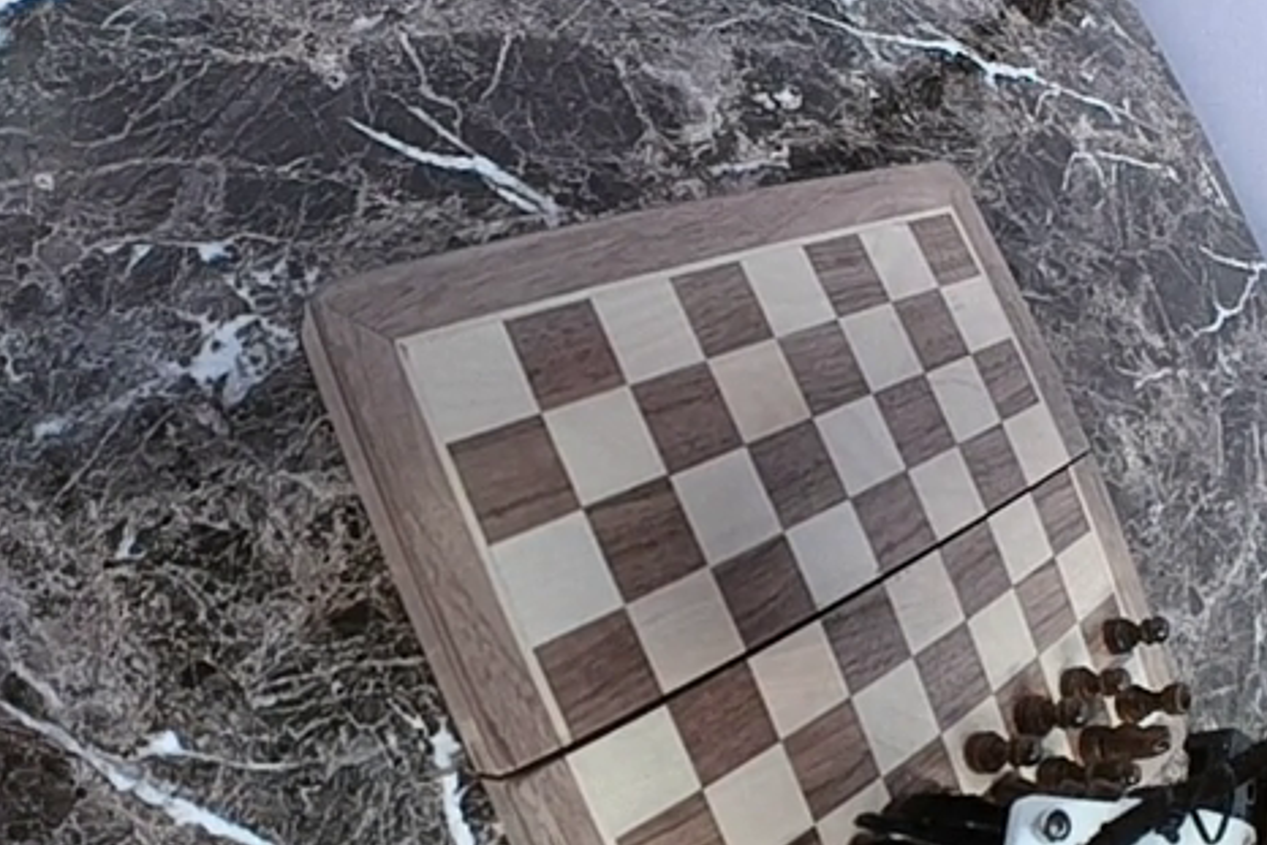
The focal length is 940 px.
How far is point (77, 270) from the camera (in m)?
0.243
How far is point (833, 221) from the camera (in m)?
0.339
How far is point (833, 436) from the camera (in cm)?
31.0
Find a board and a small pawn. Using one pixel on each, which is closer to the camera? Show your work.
Board: pixel (640, 438), depth ≈ 27.8 cm
Small pawn: pixel (1121, 634), depth ≈ 34.2 cm
Compare the depths: 27.8 < 34.2
Closer: board
